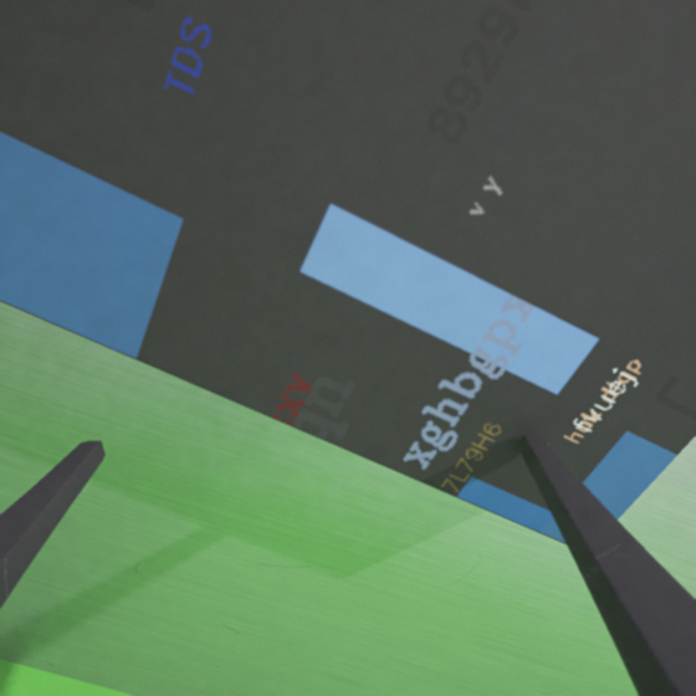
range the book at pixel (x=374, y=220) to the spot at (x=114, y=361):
9.6 cm
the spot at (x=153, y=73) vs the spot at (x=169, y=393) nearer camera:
the spot at (x=153, y=73)
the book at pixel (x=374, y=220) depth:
9.8 cm
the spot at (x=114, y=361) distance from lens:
14.8 cm
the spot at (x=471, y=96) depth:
8.9 cm
